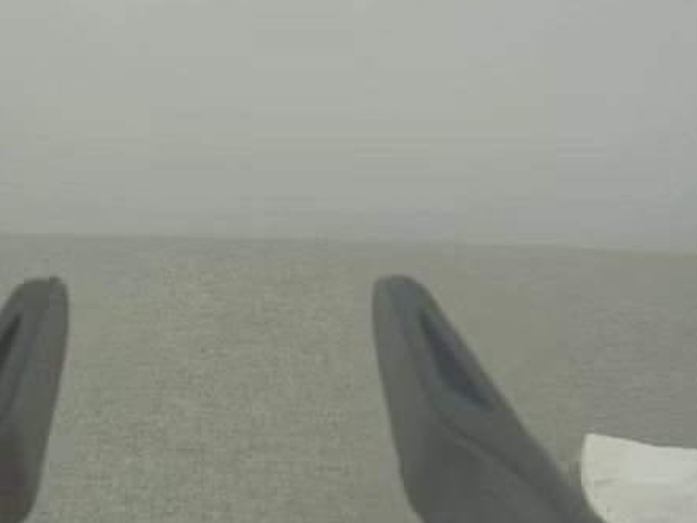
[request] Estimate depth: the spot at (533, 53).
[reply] about 58.7 cm
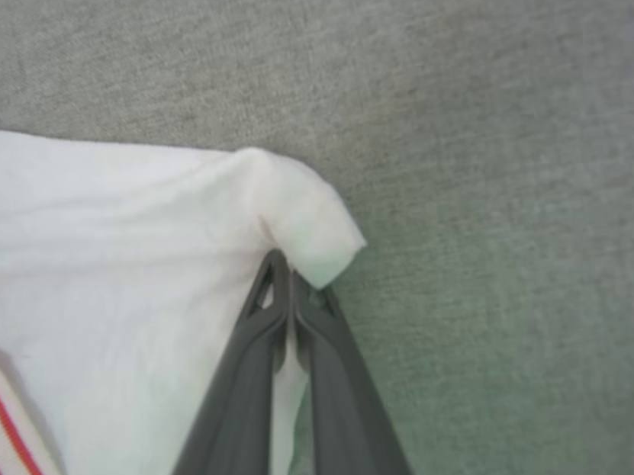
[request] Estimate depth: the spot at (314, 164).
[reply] about 9.5 cm
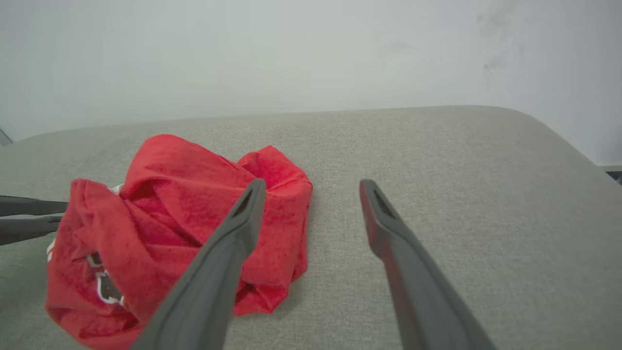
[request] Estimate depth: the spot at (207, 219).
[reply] about 14.8 cm
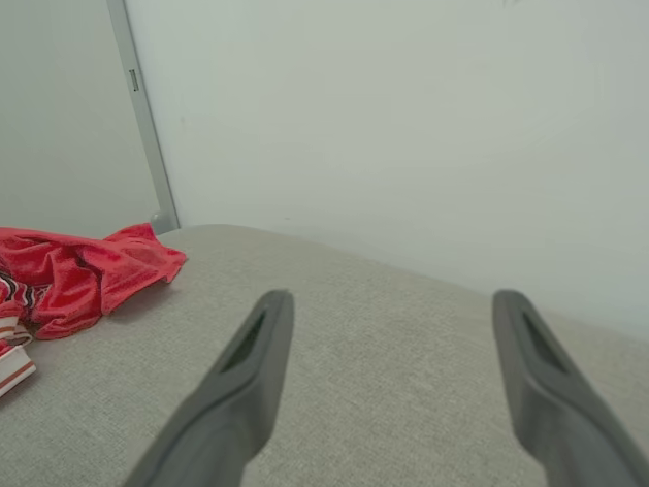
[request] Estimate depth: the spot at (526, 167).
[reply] about 53.7 cm
